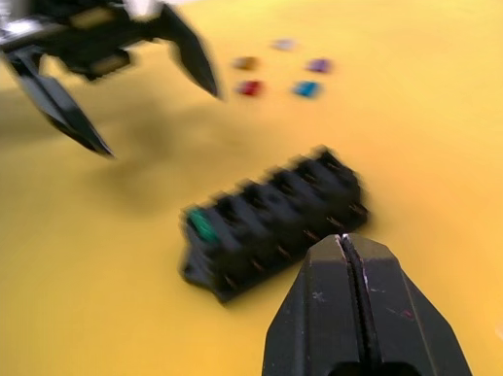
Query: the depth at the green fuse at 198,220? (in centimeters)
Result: 18.4
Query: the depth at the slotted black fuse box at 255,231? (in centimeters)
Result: 18.0
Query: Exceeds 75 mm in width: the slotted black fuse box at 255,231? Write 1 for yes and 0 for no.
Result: 0
